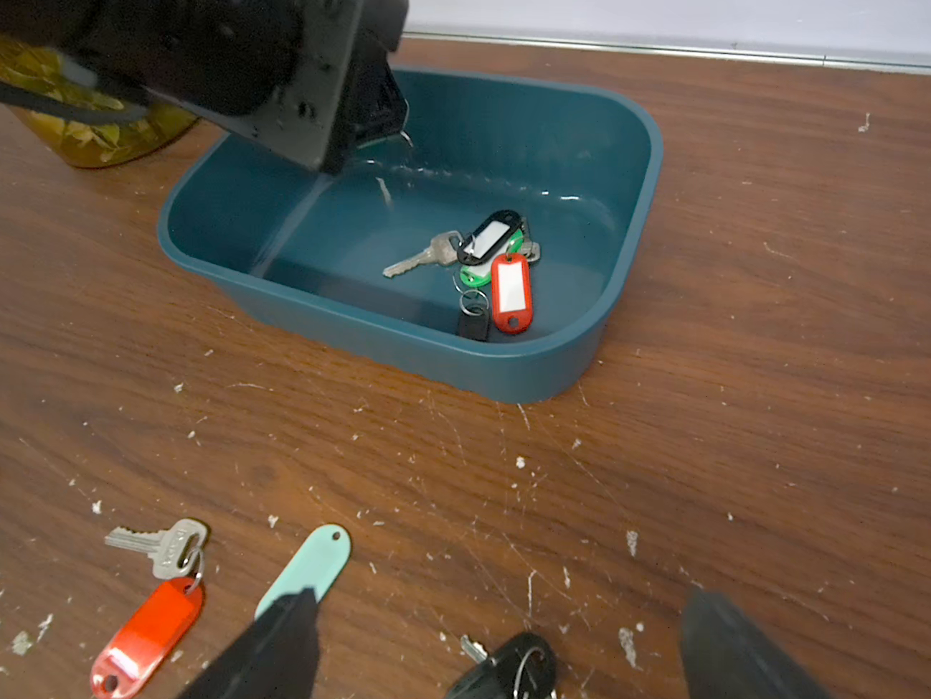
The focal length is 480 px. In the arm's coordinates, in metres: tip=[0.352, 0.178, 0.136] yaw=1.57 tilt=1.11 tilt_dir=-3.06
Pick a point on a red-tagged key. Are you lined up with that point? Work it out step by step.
Red-tagged key: at (149, 636)
Spot straight below the gripper: (521, 677)
Gap right in the image ≈ -0.162 m
Gap up in the image ≈ 0.013 m
Image right, in the arm's axes = (cos(yaw), sin(yaw)) = (cos(1.57), sin(1.57)) = (0.001, 1.000)
Image up, in the arm's axes = (-sin(yaw), cos(yaw)) = (-1.000, 0.001)
Move = gap right * image right + gap up * image up = -0.162 * (0.001, 1.000) + 0.013 * (-1.000, 0.001) = (-0.013, -0.162) m
Goal = tip + move = (0.352, 0.178) + (-0.013, -0.162) = (0.339, 0.016) m
Length of the move = sqrt((-0.013)^2 + (-0.162)^2) = 0.163 m
Lined up (within 0.02 m)? 0.163 >= 0.02, so no
